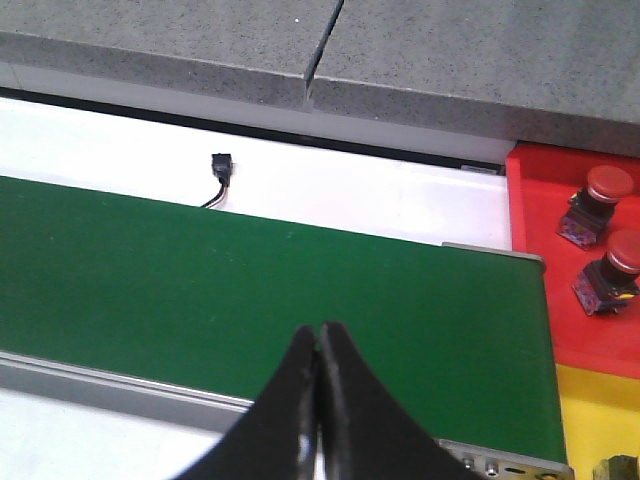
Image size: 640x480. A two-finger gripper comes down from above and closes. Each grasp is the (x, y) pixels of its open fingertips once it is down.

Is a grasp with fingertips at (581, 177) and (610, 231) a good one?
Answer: Yes

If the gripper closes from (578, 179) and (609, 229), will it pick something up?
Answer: Yes

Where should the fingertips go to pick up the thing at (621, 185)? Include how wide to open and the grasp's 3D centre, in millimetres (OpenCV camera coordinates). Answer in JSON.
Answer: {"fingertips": [[564, 189], [628, 219]], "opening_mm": 58, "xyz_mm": [250, -22, 444]}

